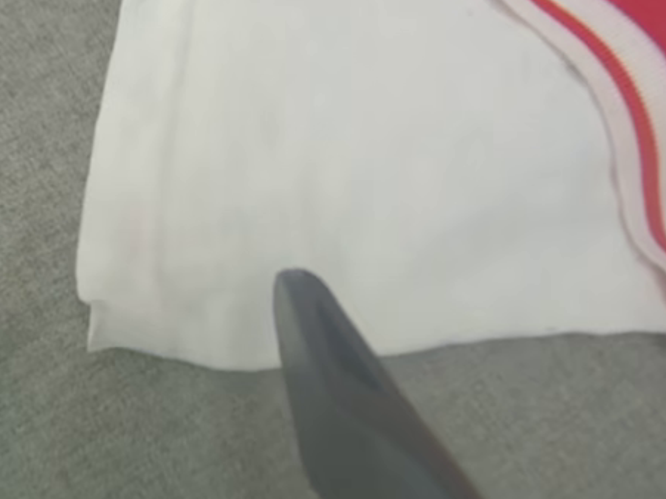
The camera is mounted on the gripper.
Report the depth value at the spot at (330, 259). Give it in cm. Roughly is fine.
15
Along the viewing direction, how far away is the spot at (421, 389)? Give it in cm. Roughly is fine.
15
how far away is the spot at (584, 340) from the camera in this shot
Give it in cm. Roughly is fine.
17
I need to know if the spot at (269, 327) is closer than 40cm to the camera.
Yes.
